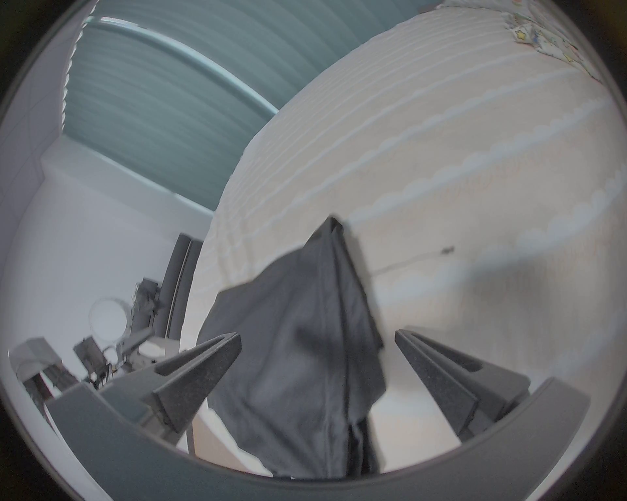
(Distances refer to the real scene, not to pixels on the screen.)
point-to-point distance pixel column 378, row 235–pixel column 221, row 163: 192.2 centimetres
more distant: pixel column 378, row 235 or pixel column 319, row 139: pixel column 319, row 139
pixel column 356, row 134 or pixel column 373, row 297 in front: pixel column 373, row 297
pixel column 221, row 163-pixel column 254, row 210 closer to camera: pixel column 254, row 210
distance from camera to pixel column 397, row 274: 11.2 centimetres
spatial distance pixel column 254, row 210 to pixel column 319, row 139: 20.0 centimetres
